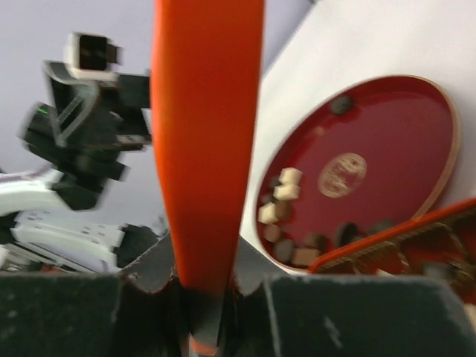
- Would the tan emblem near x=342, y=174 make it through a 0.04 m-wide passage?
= No
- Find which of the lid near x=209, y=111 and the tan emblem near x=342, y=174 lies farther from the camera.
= tan emblem
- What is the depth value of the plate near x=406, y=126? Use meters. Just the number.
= 0.399
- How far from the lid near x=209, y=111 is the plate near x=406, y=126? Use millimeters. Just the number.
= 432
